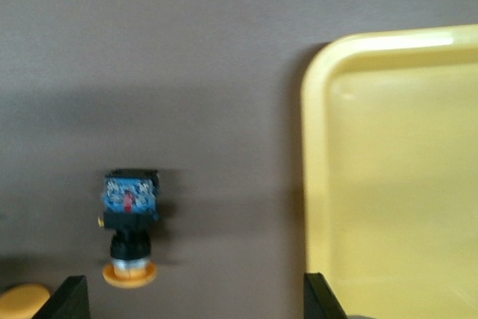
[request] The gripper stays where it is. In which sideways direction in the picture should the yellow tray @ (413, 112) be moved to line up with it? Return JSON.
[reply] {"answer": "left"}
[request] right or left: where does the yellow tray @ (413, 112) have to go to get to the yellow button @ (23, 300)? Return JSON.
[reply] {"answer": "left"}
[request] In the image, does the yellow button @ (23, 300) appear up or down from the yellow tray @ (413, 112)? Return JSON.
[reply] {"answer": "down"}
